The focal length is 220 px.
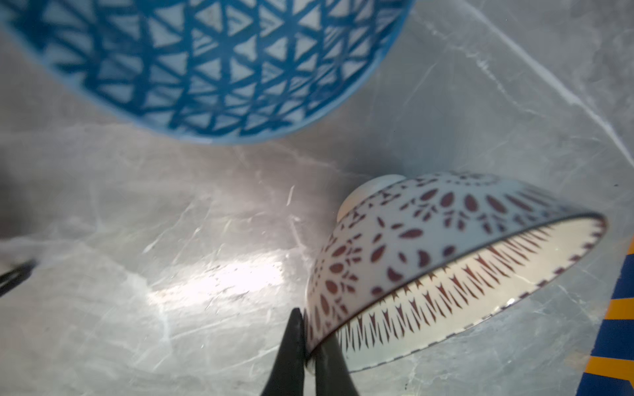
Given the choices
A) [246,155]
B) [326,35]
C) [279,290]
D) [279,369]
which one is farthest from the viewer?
[279,290]

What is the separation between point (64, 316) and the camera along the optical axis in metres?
0.13

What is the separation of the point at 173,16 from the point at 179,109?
49 millimetres

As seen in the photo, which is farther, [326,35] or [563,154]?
[563,154]

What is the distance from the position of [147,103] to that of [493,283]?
0.528ft

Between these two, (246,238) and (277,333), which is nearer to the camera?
(246,238)

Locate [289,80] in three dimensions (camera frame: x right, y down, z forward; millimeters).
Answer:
(-8, -43, 92)

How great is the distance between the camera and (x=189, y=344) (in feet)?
0.50

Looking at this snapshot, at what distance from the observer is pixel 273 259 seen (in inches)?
5.63

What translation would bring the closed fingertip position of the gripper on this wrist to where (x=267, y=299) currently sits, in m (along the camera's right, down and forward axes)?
(-0.027, 0.018, 0.057)

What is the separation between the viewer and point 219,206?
129mm

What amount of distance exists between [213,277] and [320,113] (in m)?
0.12

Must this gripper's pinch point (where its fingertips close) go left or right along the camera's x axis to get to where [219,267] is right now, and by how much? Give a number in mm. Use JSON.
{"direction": "left", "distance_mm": 55}

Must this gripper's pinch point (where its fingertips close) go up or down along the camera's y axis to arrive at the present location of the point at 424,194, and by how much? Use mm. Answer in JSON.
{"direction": "up", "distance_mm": 50}

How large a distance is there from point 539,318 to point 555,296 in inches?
0.88

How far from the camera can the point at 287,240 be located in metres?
0.14

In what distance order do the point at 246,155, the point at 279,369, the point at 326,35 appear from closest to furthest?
the point at 279,369 → the point at 326,35 → the point at 246,155

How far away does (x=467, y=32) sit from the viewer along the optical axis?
0.395 ft

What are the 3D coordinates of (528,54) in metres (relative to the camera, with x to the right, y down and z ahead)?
(0.127, -0.075, 0.128)

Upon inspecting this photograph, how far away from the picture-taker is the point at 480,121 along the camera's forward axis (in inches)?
5.32

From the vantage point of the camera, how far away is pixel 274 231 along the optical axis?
0.453ft

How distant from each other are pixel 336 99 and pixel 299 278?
0.12m

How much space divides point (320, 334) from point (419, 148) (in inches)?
4.45

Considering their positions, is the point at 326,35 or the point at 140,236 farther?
the point at 140,236

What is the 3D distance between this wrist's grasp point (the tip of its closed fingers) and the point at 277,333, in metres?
0.08

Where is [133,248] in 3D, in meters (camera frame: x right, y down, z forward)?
(-0.102, 0.031, 0.129)

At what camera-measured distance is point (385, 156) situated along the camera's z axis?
0.13 metres
